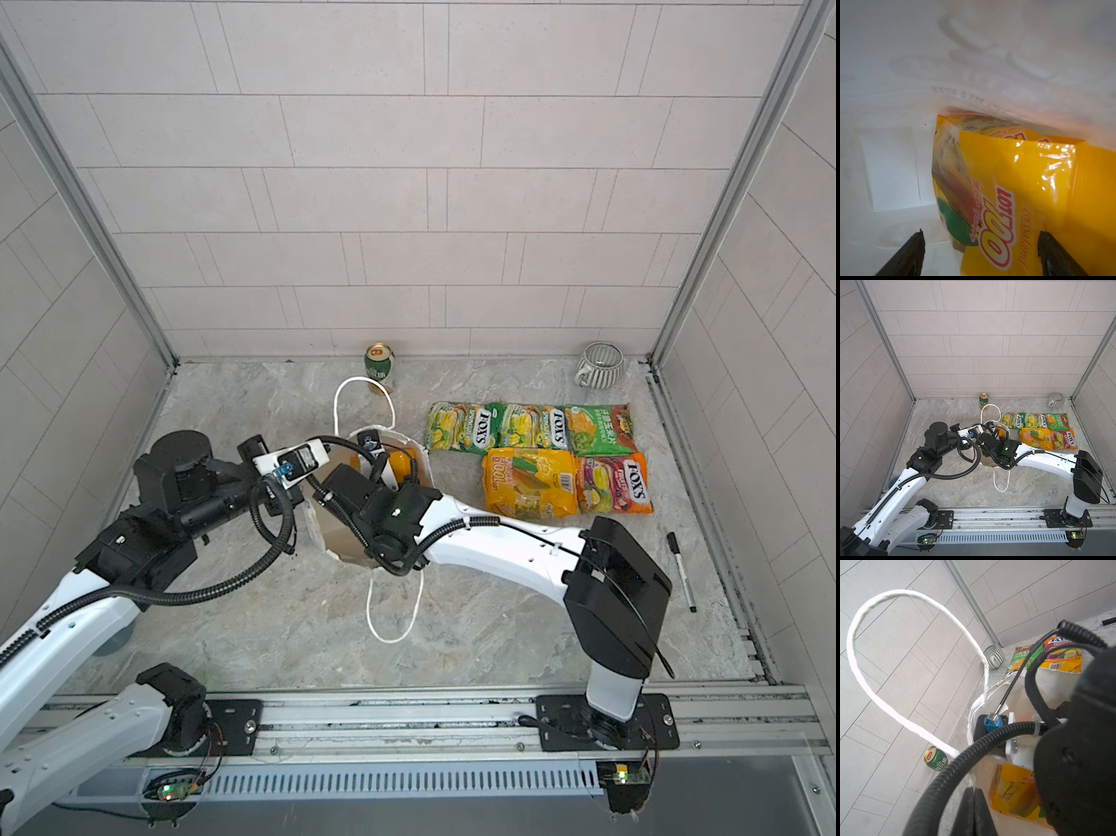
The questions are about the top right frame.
Operator: Along the direction of approach, how far does the yellow packet near (1044, 182) lie ahead of the tips? In cm, please. No need to be exact. Number only.
Robot: 1
Operator: For the hand to aim right at the yellow packet near (1044, 182), up or down according to its camera?
Robot: up
Operator: Determine the left-right offset of the yellow packet near (1044, 182) from the fingertips. In cm, please. No need to be exact.
Robot: right 4
